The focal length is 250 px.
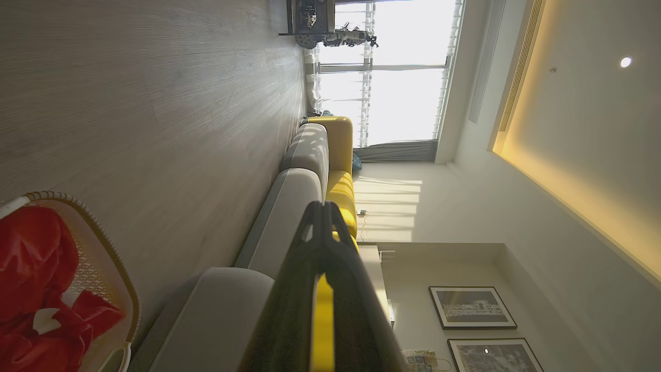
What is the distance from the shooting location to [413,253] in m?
2.548

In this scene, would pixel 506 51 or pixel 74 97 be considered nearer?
pixel 74 97

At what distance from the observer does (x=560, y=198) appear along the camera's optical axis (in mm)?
2300

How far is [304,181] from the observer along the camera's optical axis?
1665 mm

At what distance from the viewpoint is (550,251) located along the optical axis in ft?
7.454

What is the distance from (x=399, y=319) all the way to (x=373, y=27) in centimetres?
344.8

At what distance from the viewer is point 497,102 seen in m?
3.218

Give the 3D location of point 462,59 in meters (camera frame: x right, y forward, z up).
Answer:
(1.894, 3.531, 1.687)

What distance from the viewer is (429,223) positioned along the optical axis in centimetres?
275.9

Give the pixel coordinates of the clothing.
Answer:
(31, 279)

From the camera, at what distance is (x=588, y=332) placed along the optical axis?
1795 millimetres

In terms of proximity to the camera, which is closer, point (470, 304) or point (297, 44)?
point (470, 304)

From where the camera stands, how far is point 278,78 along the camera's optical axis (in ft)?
6.502

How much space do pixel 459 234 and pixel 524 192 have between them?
0.860 metres

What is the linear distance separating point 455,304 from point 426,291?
26.0 centimetres

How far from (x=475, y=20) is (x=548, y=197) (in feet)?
8.201

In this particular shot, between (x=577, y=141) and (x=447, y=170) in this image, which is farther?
(x=447, y=170)

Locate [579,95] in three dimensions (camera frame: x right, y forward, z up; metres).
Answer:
(2.307, 2.211, 0.762)
